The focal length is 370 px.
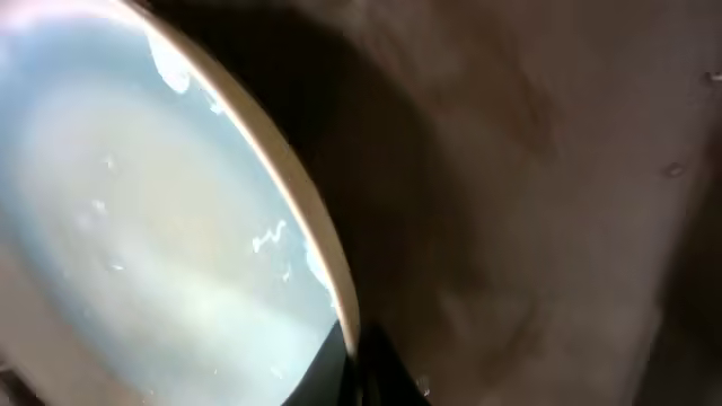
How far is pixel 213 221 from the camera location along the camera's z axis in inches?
4.48

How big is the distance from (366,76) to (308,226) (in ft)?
0.128

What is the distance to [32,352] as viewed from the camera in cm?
14.2

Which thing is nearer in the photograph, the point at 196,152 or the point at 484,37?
the point at 484,37

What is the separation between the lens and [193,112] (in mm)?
98

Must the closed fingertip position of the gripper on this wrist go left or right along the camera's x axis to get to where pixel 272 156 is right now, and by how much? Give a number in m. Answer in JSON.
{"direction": "left", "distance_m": 0.021}

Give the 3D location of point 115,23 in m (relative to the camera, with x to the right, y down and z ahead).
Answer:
(-0.064, -0.047, 0.095)

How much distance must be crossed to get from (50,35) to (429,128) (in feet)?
0.364

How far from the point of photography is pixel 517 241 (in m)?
0.092

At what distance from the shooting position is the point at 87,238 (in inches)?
5.18

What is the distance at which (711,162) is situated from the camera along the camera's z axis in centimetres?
7.4

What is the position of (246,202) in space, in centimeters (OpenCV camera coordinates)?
(-3.2, 0.0, 10.6)

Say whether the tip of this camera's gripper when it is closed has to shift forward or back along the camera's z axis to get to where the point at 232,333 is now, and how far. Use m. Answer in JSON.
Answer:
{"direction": "forward", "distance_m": 0.030}

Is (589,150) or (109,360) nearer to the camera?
(589,150)

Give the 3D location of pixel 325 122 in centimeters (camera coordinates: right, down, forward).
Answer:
(-0.9, -2.1, 9.7)

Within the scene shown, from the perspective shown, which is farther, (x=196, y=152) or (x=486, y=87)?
(x=196, y=152)

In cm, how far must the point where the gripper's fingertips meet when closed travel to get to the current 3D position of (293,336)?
3.0

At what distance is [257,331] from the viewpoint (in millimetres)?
121

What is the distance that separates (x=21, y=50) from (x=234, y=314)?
0.342 ft

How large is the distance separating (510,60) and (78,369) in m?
0.188

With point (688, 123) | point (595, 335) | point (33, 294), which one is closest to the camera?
point (688, 123)

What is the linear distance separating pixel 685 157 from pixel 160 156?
13.3cm

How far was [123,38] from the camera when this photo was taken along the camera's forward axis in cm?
9.5

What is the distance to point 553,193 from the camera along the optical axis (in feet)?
0.280

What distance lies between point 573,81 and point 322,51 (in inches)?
2.25

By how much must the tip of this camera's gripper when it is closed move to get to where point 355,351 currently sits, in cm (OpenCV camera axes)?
(0.0, -0.3, -1.8)

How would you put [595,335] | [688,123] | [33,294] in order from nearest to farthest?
1. [688,123]
2. [595,335]
3. [33,294]
